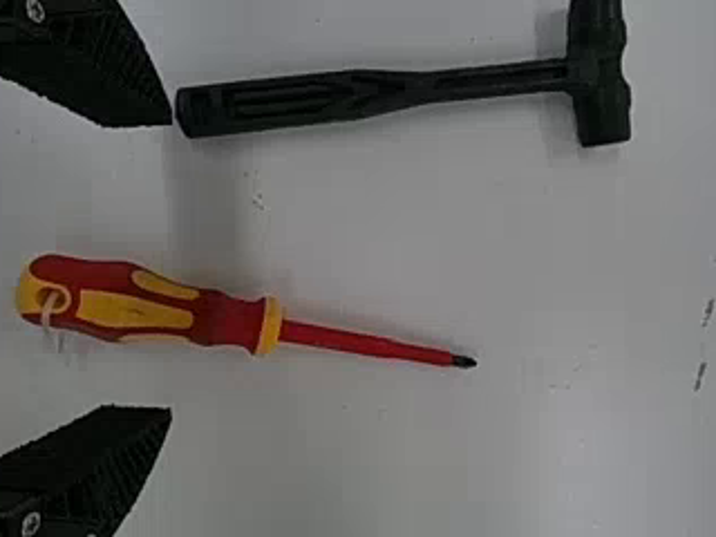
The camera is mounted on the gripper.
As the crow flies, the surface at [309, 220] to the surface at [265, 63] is 7.1 cm.
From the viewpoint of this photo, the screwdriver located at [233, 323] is 20.0 cm away.
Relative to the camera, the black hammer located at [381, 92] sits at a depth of 20.6 cm.
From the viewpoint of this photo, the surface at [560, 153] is 24.4 cm away.
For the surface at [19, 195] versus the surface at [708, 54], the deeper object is the surface at [708, 54].
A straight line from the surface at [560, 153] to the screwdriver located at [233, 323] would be 17.8 cm long.
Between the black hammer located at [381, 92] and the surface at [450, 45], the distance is 5.0 cm.
